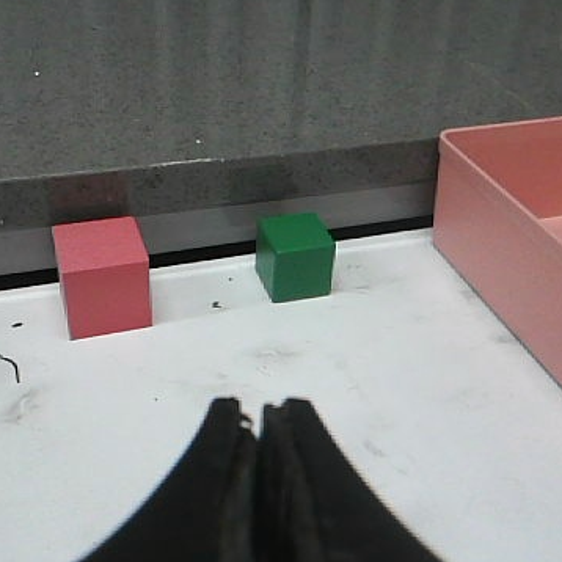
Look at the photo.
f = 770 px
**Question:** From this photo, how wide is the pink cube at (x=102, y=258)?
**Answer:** The physical width of the pink cube at (x=102, y=258) comes out to 2.3 in.

